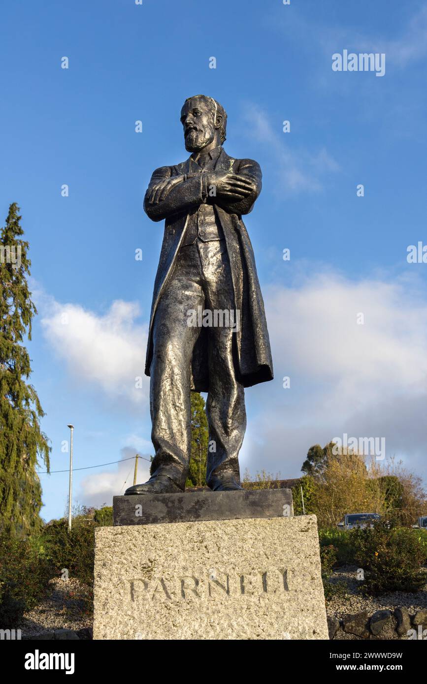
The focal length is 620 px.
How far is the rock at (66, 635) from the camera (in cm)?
853.1
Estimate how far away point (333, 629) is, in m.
9.02
